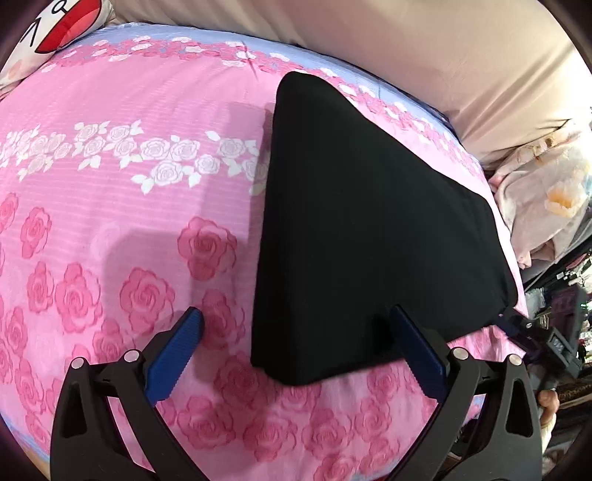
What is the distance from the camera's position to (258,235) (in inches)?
5.75

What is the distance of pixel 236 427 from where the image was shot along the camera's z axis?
0.088 m

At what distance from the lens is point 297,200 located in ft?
0.415

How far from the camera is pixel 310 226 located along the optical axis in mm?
123

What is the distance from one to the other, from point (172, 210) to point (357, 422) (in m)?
0.183

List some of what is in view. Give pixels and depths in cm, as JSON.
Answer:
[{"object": "black pants", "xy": [370, 222], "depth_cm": 14.1}, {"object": "pink rose-print bedspread", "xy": [111, 185], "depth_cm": 11.6}]

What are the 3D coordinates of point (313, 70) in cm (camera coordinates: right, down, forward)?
(3.7, -31.7, 33.4)

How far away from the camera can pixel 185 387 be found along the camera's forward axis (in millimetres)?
89

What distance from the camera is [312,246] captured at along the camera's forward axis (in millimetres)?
120

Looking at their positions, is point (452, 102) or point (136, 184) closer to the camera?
point (136, 184)

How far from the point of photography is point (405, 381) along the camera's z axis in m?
0.134

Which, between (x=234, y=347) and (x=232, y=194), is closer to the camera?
(x=234, y=347)

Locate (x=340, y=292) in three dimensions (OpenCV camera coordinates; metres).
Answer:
(0.025, 0.027, 0.118)

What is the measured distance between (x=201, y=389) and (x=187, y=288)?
0.056m

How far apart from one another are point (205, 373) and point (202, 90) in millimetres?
257

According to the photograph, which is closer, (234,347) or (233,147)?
(234,347)

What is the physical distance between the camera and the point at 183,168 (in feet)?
0.473

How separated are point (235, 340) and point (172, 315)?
0.119 ft
